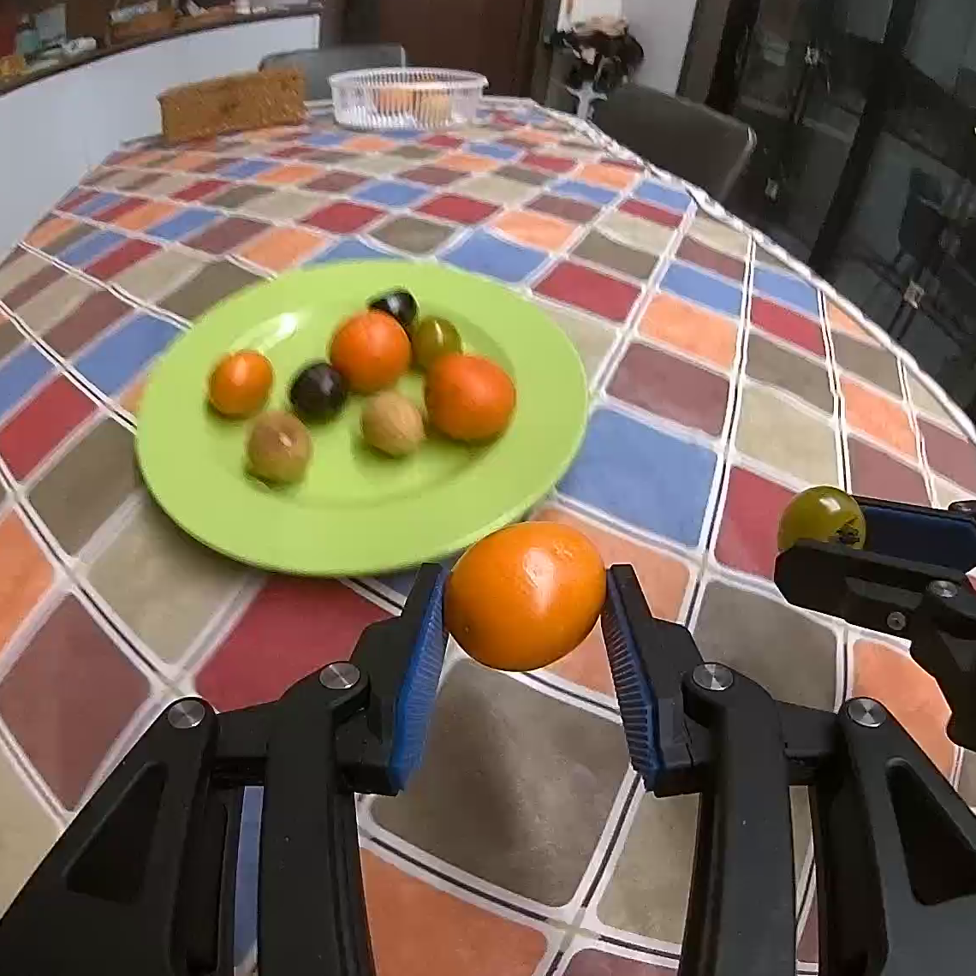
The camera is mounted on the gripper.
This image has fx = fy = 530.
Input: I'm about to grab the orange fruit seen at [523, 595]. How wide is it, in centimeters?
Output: 3.7
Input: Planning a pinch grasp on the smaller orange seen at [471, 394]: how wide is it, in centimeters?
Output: 3.9
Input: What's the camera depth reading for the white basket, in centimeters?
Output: 62.6
